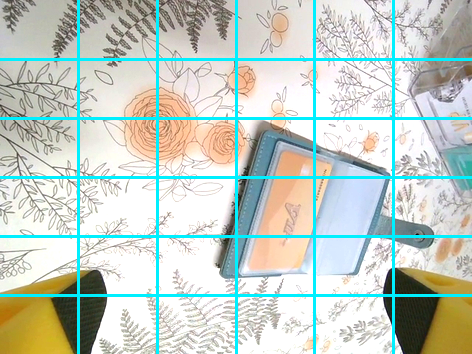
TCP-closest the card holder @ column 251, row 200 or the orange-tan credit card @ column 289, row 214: card holder
